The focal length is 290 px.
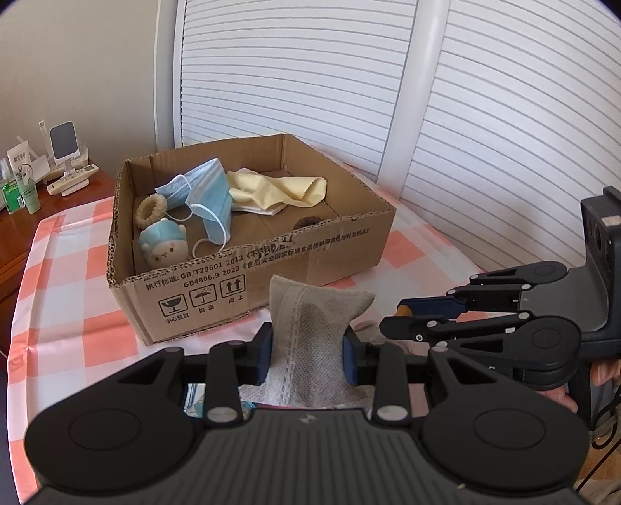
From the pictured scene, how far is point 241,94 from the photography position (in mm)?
626

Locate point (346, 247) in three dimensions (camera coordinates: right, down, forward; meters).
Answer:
(0.035, -0.012, 0.257)

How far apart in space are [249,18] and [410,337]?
0.723 meters

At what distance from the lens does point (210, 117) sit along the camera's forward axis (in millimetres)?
733

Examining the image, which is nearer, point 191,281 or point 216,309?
point 191,281

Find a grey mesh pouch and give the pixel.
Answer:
(310, 326)

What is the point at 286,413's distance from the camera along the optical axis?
2.39 inches

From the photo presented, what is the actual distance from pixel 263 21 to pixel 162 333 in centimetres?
65.7

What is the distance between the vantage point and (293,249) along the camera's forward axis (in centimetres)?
22.3

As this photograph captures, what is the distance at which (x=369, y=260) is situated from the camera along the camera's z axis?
0.963 ft

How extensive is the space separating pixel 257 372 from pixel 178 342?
152 mm

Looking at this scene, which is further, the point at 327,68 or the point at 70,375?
the point at 327,68

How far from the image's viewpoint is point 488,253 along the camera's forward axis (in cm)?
43.2

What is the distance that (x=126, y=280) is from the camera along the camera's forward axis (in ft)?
0.530

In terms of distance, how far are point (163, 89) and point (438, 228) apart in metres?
0.907

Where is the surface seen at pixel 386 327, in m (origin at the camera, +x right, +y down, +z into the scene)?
(0.057, 0.048, 0.199)

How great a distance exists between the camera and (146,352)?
0.675ft

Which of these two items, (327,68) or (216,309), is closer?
(216,309)
